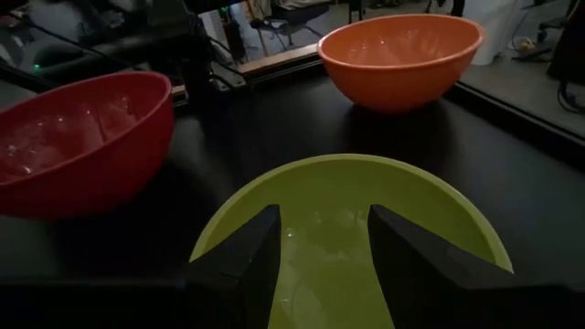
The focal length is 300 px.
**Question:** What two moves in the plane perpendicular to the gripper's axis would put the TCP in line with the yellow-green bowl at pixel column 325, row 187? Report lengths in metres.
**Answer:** Right: 0.016 m / down: 0.051 m

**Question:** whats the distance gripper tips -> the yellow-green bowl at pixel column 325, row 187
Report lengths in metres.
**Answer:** 0.146 m

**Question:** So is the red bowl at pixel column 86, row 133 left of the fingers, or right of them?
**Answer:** Left

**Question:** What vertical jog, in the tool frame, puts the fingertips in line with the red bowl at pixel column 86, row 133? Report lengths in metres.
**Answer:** Down: 0.048 m

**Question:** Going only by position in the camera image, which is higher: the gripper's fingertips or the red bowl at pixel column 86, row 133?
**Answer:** The red bowl at pixel column 86, row 133

